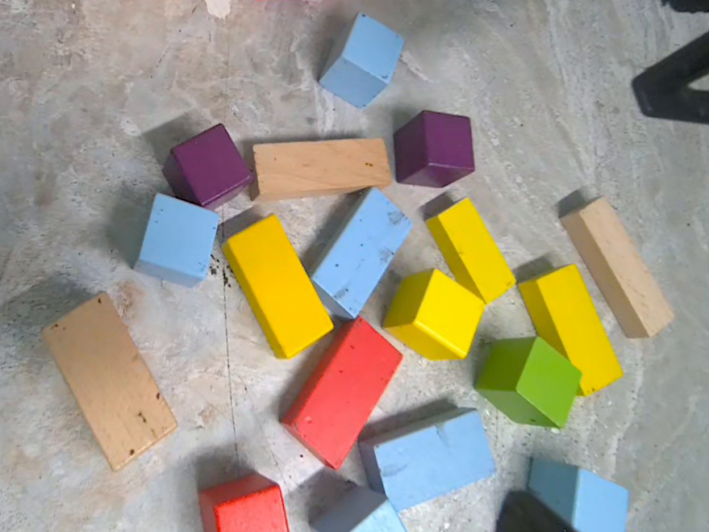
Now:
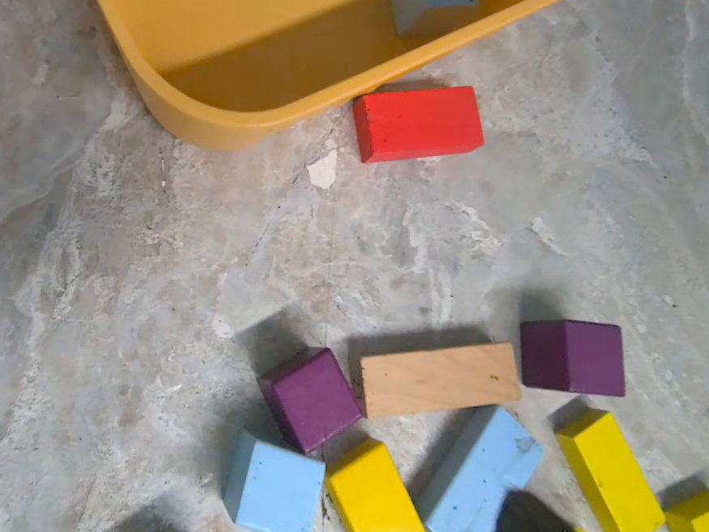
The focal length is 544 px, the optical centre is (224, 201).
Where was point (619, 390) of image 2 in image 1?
[470, 166]
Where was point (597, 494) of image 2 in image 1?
[457, 259]
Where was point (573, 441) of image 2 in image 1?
[438, 219]
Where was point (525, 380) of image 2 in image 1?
[397, 175]
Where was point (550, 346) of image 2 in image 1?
[414, 135]
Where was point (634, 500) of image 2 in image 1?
[490, 266]
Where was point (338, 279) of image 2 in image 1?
[234, 92]
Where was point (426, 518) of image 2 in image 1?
[312, 273]
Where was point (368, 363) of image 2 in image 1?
[259, 149]
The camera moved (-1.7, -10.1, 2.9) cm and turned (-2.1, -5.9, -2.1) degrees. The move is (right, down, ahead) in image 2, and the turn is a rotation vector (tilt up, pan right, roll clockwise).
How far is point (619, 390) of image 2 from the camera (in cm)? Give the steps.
Same point in image 1: (470, 166)
Lens distortion: small, but non-square pixels can throw off triangulation
Depth ≈ 24.1 cm
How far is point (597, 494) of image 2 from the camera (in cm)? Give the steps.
Same point in image 1: (457, 259)
Lens distortion: small, but non-square pixels can throw off triangulation
Depth ≈ 25.0 cm
